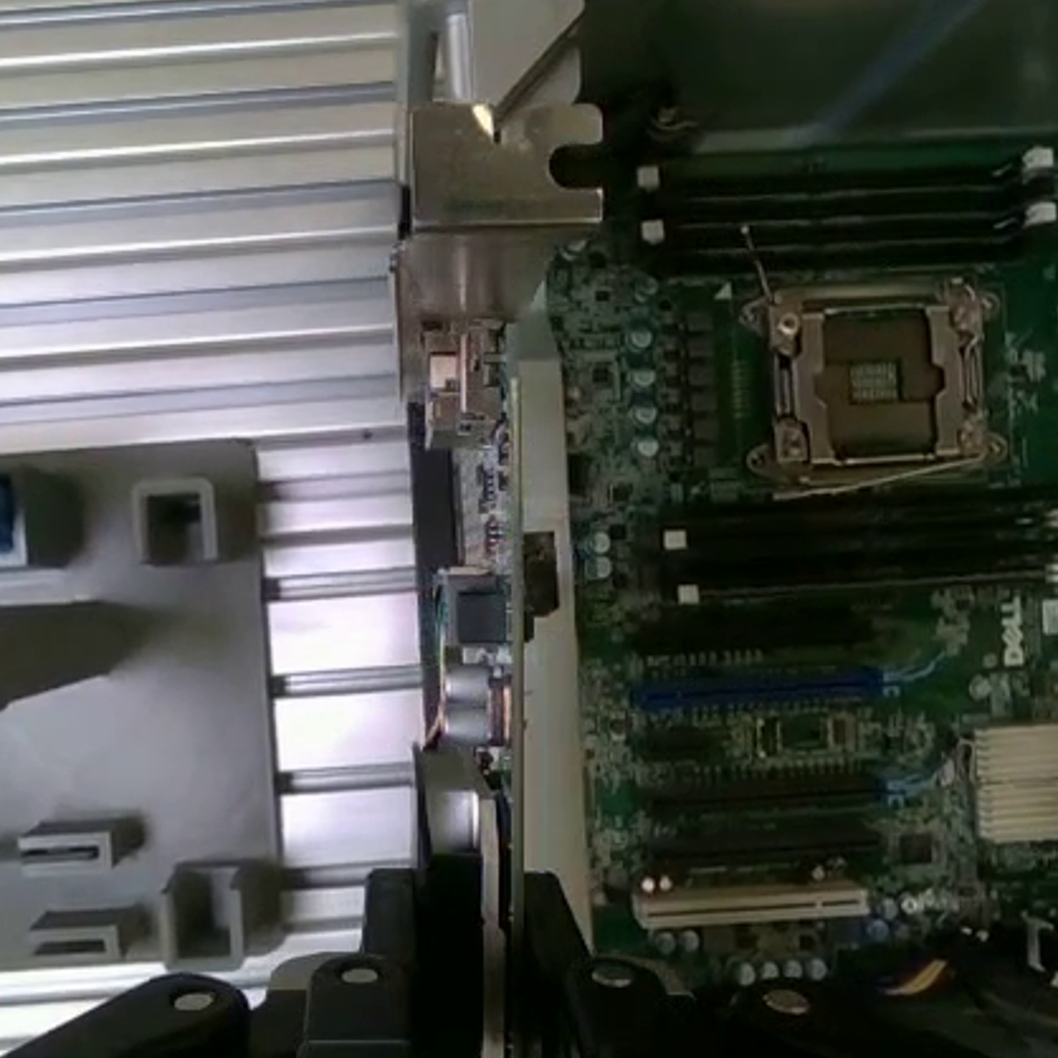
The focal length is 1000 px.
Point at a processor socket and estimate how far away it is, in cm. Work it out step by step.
Pixel: (879, 363)
Edge pixels: (772, 390), (984, 380)
Apparent span = √((984 - 772)² + (390 - 380)²) = 212 px
Actual span ≈ 8.2 cm
Depth = focal length × actual span / apparent span = 1000 × 8.2 / 212 = 38.7 cm
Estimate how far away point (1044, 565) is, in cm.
37.8
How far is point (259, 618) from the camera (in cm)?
40.1
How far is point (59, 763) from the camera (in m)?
0.399
